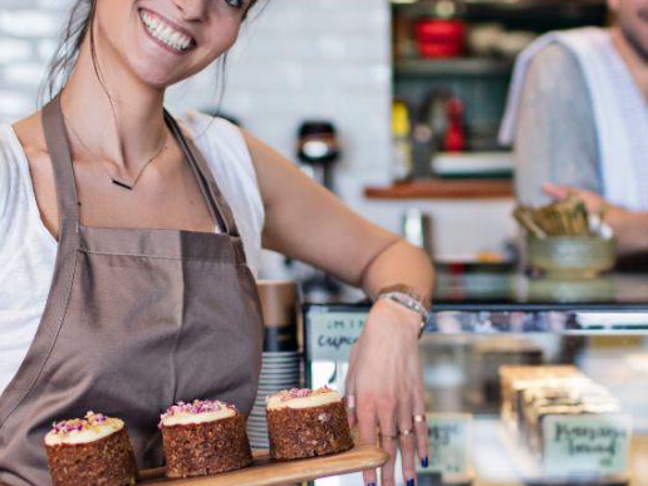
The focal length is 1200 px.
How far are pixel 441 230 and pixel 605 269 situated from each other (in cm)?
272

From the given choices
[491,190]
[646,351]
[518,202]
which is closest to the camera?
[646,351]

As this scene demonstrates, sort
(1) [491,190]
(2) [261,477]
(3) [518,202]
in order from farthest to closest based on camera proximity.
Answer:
(1) [491,190] > (3) [518,202] > (2) [261,477]

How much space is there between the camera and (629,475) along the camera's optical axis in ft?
6.67

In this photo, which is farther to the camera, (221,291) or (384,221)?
(384,221)

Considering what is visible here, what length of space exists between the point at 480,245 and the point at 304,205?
3.18 meters

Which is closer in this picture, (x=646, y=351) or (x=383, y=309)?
(x=383, y=309)

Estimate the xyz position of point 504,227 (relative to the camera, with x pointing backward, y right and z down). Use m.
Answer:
(-4.94, 0.75, -0.06)

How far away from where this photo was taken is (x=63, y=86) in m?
1.62

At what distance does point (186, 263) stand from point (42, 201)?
0.19m

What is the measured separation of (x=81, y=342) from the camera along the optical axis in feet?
4.64

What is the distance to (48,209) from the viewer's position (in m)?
1.48

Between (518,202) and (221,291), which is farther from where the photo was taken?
(518,202)

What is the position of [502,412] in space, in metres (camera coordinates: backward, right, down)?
(-2.06, 0.31, 0.29)

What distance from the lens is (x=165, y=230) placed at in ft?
4.95

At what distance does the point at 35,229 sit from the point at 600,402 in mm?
1061

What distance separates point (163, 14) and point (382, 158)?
3.43 m

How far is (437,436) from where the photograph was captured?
2032 millimetres

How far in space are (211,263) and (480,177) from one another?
4316 millimetres

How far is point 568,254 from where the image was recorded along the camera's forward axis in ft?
7.06

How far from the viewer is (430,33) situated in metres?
5.79

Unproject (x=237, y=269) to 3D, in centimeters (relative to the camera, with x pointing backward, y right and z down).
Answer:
(-156, -11, 3)

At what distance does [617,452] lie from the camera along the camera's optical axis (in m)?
2.04
